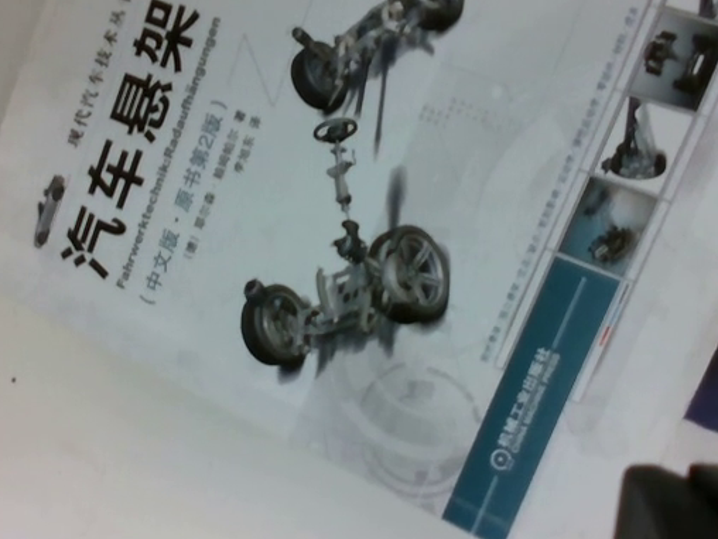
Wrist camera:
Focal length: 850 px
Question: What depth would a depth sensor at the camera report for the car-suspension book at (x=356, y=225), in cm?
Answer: Roughly 29.2 centimetres.

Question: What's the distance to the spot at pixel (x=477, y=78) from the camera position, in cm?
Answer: Roughly 28.0 centimetres.

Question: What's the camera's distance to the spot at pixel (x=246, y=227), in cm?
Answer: Roughly 30.4 centimetres.

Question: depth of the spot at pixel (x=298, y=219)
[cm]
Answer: Roughly 29.8 centimetres.

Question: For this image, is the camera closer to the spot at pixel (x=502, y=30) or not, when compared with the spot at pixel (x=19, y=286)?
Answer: Yes.

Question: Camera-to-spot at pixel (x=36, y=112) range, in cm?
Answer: Roughly 33.3 centimetres.

